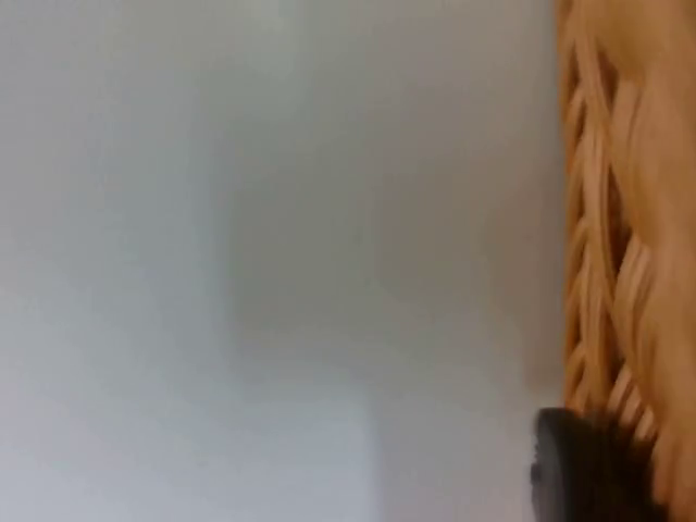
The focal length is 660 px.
please estimate depth for the surface at (19, 67)
Answer: ~4.6 inches
How far does the surface at (12, 450) lie from the point of view of this shot?
Answer: ~5.3 inches
For this image, determine the depth of the surface at (94, 214).
Answer: ~5.0 inches
Depth to the surface at (446, 132), please.
Answer: ~5.3 inches
Guess how far the surface at (323, 111) is from the lens.
Answer: ~5.1 inches
What distance is the surface at (381, 125) from the camera at?
Answer: ~5.2 inches
